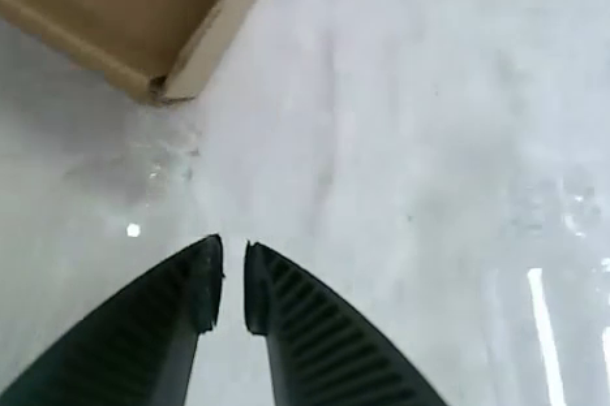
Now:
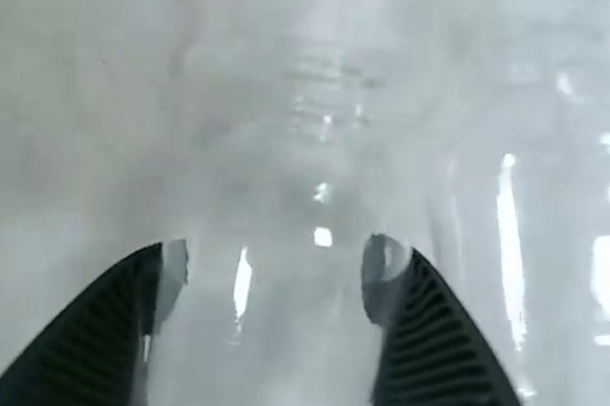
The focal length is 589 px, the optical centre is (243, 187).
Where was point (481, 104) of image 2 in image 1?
[513, 234]
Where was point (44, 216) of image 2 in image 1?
hidden
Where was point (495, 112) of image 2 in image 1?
[523, 240]
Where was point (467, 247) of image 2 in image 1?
[508, 339]
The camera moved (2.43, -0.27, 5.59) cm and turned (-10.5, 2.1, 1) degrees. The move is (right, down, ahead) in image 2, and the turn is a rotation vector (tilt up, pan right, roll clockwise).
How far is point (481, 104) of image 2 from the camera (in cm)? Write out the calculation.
In image 1: (513, 234)
Lens distortion: small
With the camera's turn undone = (513, 234) rotated by (10.5, -2.1, -1) degrees = (488, 121)
Shift in y = 121 - 104 = 17 px
Pixels from centre = 121 - 187 = -66 px
Depth = (focal length * move down - pixels from centre * move ahead) / shift = (589 * (-0.27) - (-66) * 5.59) / 17 = (-159.03 - (-368.94)) / 17 = 209.91 / 17 = 12.3 cm
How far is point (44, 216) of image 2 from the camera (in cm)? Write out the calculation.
In image 1: hidden, so can't triangulate
Depth ~ 14.0 cm
